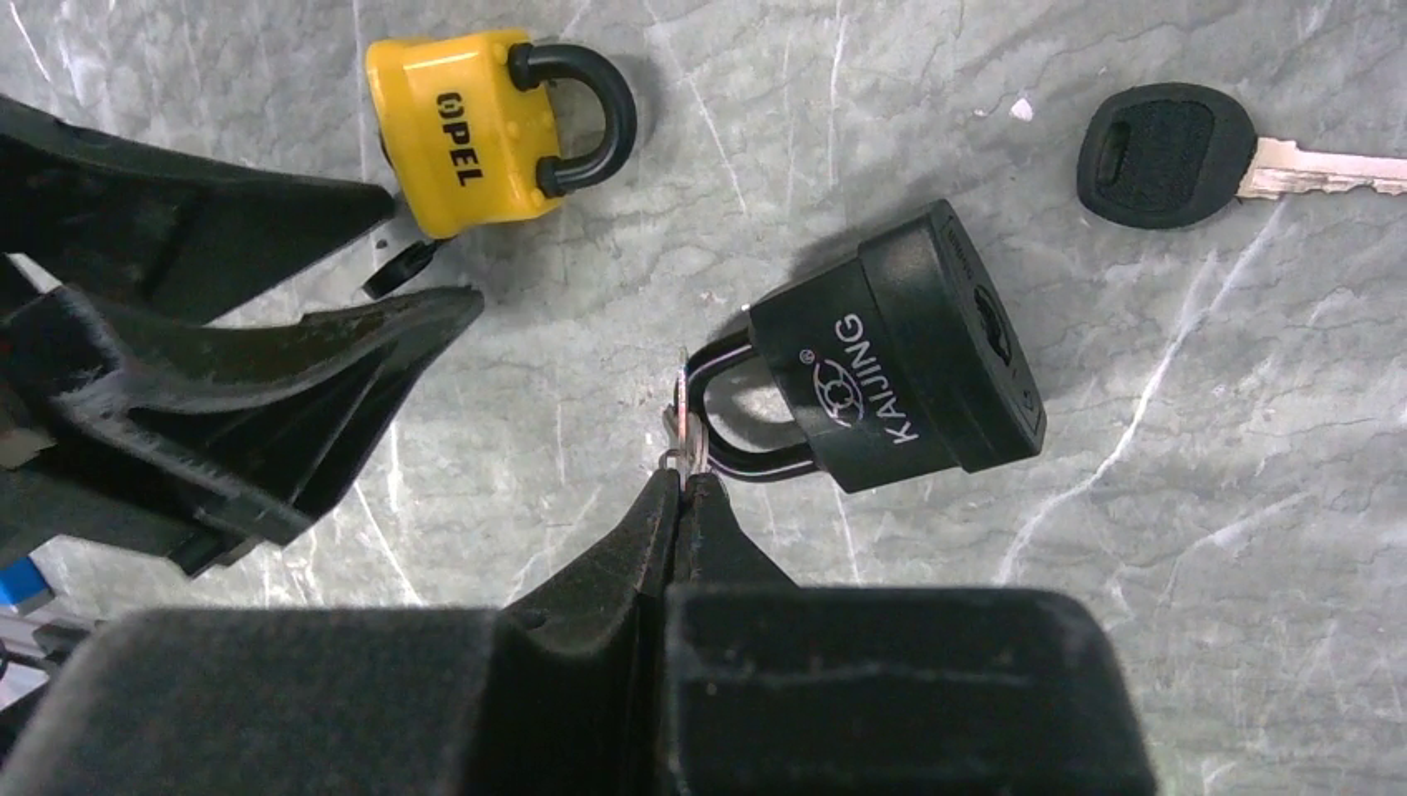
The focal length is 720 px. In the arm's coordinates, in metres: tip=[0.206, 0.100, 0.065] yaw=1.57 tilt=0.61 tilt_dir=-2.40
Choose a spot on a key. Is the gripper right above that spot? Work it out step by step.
Key: pixel (1175, 153)
Going straight down, the gripper lands at: (787, 383)
Error right in the image ≈ 0.078 m
Error up in the image ≈ 0.064 m
Image right, in the arm's axes = (cos(yaw), sin(yaw)) = (cos(1.57), sin(1.57)) = (0.001, 1.000)
Image up, in the arm's axes = (-sin(yaw), cos(yaw)) = (-1.000, 0.001)
Move = error right × image right + error up × image up = 0.078 × (0.001, 1.000) + 0.064 × (-1.000, 0.001) = (-0.064, 0.078) m
Target = tip + move = (0.206, 0.100) + (-0.064, 0.078) = (0.142, 0.178) m
Distance to move = √((-0.064)² + 0.078²) = 0.101 m
Lined up (within 0.02 m)? 0.101 ≥ 0.02, so no
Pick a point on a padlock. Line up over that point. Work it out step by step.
Padlock: pixel (886, 347)
Going straight down, the gripper lands at: (787, 383)
Error right in the image ≈ 0.031 m
Error up in the image ≈ 0.025 m
Image right, in the arm's axes = (cos(yaw), sin(yaw)) = (cos(1.57), sin(1.57)) = (0.001, 1.000)
Image up, in the arm's axes = (-sin(yaw), cos(yaw)) = (-1.000, 0.001)
Move = error right × image right + error up × image up = 0.031 × (0.001, 1.000) + 0.025 × (-1.000, 0.001) = (-0.025, 0.031) m
Target = tip + move = (0.206, 0.100) + (-0.025, 0.031) = (0.181, 0.131) m
Distance to move = √((-0.025)² + 0.031²) = 0.040 m
Lined up already (within 0.02 m)? 0.040 ≥ 0.02, so no
